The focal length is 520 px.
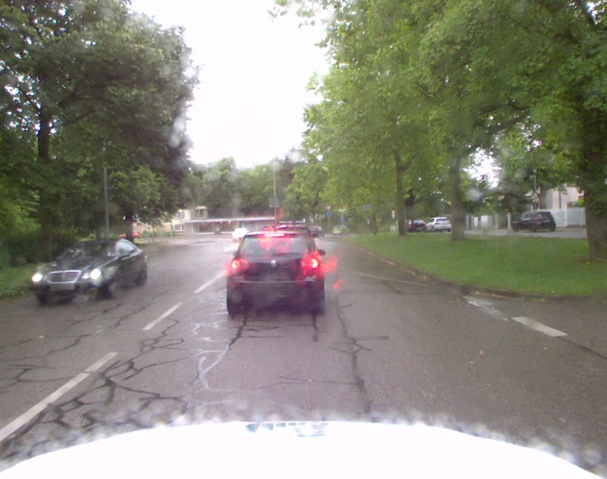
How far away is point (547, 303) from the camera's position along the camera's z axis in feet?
32.4

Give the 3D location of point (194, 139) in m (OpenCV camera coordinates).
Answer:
(-4.68, -4.21, 21.82)

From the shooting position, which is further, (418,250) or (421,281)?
(418,250)

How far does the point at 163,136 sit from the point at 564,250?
44.2 feet

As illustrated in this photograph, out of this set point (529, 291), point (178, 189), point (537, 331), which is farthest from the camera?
point (178, 189)

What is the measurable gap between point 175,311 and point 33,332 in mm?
2314

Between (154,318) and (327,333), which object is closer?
(327,333)

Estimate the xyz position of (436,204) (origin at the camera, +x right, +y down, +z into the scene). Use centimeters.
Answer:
(1667, -451, 6773)

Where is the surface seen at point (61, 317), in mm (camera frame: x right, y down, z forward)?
(-4448, 1396, 9380)

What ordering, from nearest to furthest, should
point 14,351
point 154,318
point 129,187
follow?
point 14,351 < point 154,318 < point 129,187

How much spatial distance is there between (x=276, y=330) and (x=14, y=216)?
80.9ft

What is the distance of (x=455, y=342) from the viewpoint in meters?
6.70

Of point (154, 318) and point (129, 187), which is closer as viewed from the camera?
point (154, 318)

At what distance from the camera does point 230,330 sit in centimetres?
765

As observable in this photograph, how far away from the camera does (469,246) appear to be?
23.2 m

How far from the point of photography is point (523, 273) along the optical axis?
13.2 m

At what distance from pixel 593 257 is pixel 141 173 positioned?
109 feet

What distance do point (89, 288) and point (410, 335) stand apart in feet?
26.2

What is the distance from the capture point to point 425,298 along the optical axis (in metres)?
10.9

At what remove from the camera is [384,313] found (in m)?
9.15

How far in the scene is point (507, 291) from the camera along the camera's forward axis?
11472mm

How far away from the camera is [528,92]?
10185 mm

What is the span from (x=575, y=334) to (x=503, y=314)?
1721 millimetres
